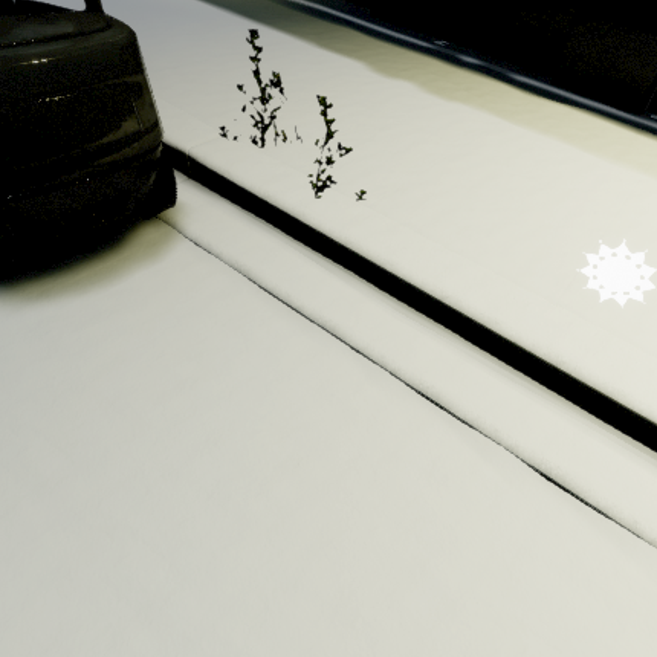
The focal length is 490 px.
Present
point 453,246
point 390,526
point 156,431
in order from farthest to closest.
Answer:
point 453,246
point 156,431
point 390,526

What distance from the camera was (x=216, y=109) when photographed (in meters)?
3.75

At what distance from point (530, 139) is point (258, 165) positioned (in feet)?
7.58

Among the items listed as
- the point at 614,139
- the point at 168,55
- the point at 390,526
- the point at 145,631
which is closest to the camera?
the point at 145,631

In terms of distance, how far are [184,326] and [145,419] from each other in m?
0.56

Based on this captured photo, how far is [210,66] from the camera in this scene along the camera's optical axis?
433 cm

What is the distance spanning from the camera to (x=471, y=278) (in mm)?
2563

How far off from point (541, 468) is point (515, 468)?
110mm

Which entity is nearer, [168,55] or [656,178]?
[656,178]

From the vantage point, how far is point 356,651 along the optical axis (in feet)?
5.63

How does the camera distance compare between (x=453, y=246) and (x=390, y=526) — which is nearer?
(x=390, y=526)

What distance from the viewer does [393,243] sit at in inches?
106

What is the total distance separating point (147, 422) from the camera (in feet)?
7.34

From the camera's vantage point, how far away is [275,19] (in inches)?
216

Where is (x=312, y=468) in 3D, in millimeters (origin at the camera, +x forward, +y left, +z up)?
(2132, 55, -581)

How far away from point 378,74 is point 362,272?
112 inches

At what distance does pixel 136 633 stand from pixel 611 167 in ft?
13.5

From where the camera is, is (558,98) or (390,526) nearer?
(390,526)

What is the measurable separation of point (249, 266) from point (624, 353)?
6.63 feet

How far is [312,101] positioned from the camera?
402cm

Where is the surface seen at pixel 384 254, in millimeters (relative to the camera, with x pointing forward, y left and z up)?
(2654, -318, 415)

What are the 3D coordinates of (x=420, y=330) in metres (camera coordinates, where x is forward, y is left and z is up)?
(2.58, -0.50, -0.01)

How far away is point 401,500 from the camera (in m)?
2.05
